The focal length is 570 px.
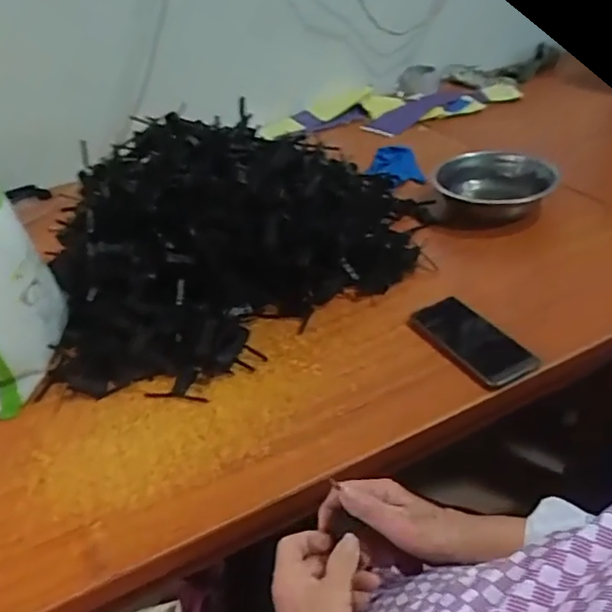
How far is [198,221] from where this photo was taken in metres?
0.74

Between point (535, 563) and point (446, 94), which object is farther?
point (446, 94)

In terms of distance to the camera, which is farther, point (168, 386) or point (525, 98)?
point (525, 98)

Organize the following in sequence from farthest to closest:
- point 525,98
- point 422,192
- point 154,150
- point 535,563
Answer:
point 525,98, point 422,192, point 154,150, point 535,563

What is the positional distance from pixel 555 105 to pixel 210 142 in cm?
90.2

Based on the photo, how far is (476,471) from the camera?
115.9 centimetres

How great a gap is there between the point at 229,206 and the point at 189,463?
1.064 ft

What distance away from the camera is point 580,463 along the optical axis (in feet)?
3.78

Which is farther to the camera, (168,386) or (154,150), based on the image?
(154,150)

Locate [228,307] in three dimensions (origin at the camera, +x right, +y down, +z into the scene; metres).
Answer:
(-0.103, 0.001, 0.759)

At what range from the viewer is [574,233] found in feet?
2.70

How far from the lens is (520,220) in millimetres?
905

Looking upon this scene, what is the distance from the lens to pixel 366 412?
64.9 centimetres

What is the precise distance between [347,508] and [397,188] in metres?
0.68

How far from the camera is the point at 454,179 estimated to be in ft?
3.23

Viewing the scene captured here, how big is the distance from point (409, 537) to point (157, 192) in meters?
0.52

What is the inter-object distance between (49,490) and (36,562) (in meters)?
0.08

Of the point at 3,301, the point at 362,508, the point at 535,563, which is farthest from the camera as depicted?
the point at 3,301

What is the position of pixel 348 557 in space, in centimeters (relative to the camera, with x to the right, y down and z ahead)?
(3.4, 20.2, 46.0)

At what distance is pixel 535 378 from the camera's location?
66.2 cm

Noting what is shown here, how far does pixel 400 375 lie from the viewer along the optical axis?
689 mm

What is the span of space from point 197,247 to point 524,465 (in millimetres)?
816

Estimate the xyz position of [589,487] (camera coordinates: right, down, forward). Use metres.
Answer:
(0.564, 0.362, 1.142)
